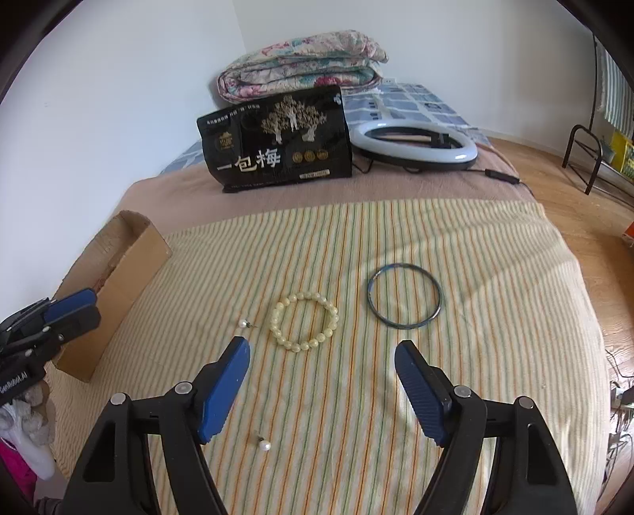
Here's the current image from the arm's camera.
Operator: How far does the camera sit from the small pearl earring at (x=243, y=324)? Measure in cm. Roughly is fine. Number only.
Robot: 22
Operator: What is the Euclidean distance between the small pearl earring at (x=243, y=324) and the black printed bag at (x=279, y=147)? Measure in cm. Roughly is fine. Number only.
Robot: 27
Operator: How far is the spot at pixel (x=380, y=429) from where the picture was taken? Measure in cm. Roughly is fine. Number only.
Robot: 15
Operator: Is the striped blanket at (x=495, y=277) at a shallower depth than the black printed bag at (x=279, y=147)? (Y/N)
Robot: Y
Operator: Can you tell me whether the spot at pixel (x=165, y=266) or the spot at pixel (x=274, y=410) is closer to the camera?
Robot: spot at pixel (x=274, y=410)
Operator: Is the spot at pixel (x=367, y=127) more than 30cm from where the picture was taken? (Y/N)
Robot: Y
Operator: the depth at the spot at pixel (x=333, y=401)? Measure in cm. Roughly is fine. Number only.
Robot: 17
